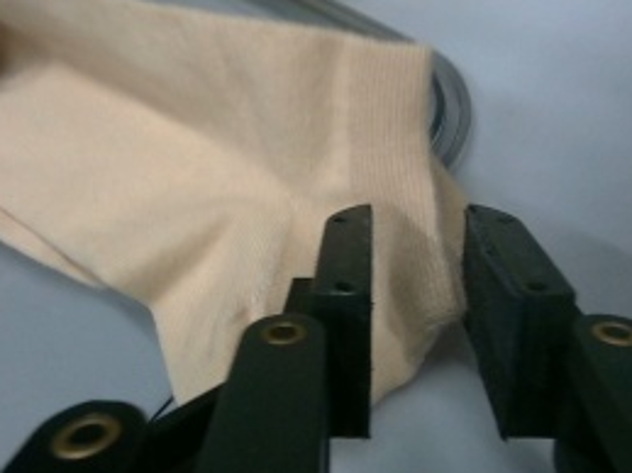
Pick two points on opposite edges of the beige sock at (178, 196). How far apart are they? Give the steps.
True size ≈ 6.4 cm
Edges: (157, 325), (209, 15)
Size in the image = √((209 − 157)² + (325 − 15)²) = 314 px
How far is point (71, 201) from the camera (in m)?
0.132
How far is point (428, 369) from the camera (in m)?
0.103
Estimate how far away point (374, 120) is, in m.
0.097
